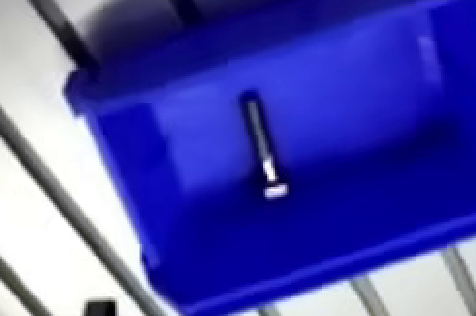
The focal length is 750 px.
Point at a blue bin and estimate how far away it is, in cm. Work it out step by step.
Location: (367, 61)
Edges: (269, 4), (358, 272)
Size in the image = sqrt((358 - 269)**2 + (272 - 4)**2) = 282 px
Real size ~ 11.5 cm
Depth = focal length * real size / size in the image = 750 * 11.5 / 282 = 30.6 cm
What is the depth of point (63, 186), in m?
0.356
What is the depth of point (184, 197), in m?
0.356
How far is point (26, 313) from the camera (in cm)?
39.1
